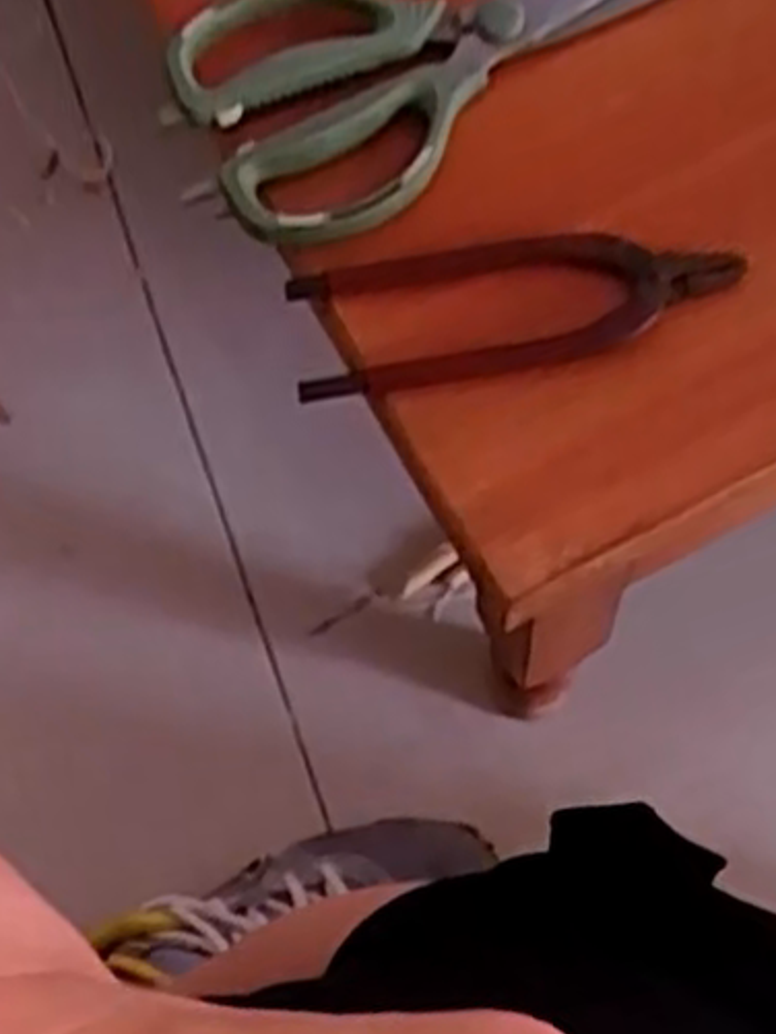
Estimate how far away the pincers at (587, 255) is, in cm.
48.6
